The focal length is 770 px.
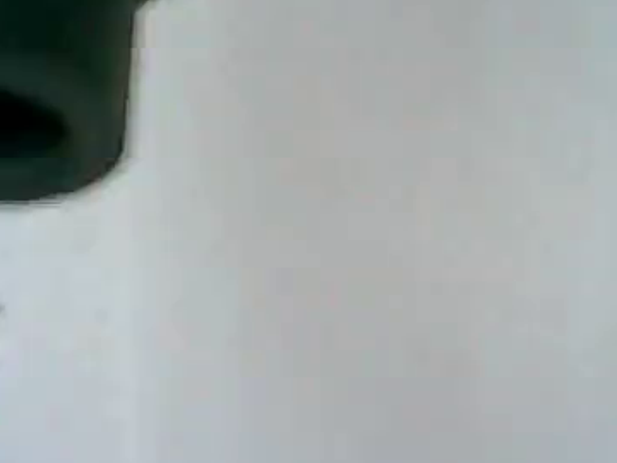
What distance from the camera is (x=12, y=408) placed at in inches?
11.23

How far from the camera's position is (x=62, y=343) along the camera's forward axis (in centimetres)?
28.8

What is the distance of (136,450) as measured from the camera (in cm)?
27.5

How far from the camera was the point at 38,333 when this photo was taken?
29.0cm

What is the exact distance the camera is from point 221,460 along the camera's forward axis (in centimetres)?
26.9

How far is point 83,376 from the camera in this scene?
11.17 inches

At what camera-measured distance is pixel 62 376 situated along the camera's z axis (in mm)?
285

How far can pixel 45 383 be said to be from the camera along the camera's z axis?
11.24 inches

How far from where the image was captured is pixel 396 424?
26.2cm

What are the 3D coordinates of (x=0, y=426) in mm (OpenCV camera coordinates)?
(-112, 71, 285)
